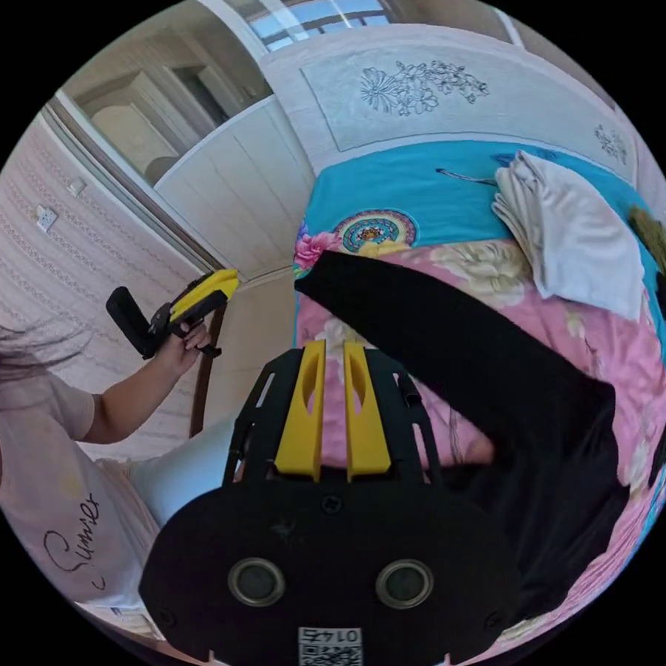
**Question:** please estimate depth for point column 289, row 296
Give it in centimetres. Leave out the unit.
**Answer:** 126.6

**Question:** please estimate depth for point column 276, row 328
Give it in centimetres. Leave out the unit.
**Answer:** 120.5

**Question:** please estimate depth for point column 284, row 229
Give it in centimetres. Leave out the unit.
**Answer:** 104.1

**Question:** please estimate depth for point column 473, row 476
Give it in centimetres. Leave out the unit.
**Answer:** 16.6

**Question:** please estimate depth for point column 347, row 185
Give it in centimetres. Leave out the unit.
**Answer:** 50.2

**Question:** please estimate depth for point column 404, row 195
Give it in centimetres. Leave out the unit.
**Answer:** 42.0

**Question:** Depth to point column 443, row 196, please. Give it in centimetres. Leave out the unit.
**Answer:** 38.1

